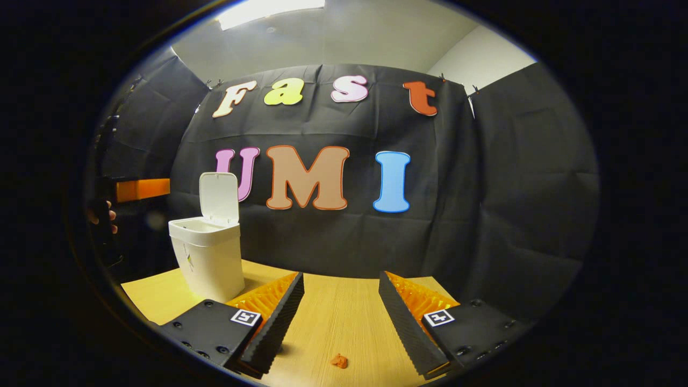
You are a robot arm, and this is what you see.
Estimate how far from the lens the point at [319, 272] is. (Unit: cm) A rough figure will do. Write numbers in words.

Eighty-one centimetres

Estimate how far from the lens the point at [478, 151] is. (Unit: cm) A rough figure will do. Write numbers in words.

Seventy-two centimetres

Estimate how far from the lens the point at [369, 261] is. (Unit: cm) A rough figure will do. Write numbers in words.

Seventy-nine centimetres

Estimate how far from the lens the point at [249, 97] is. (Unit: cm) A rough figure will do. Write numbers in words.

Eighty centimetres

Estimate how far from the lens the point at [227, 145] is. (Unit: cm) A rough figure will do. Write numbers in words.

Eighty centimetres

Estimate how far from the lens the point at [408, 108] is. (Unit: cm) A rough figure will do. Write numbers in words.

Seventy-five centimetres

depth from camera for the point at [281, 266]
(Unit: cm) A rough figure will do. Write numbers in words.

Eighty-two centimetres

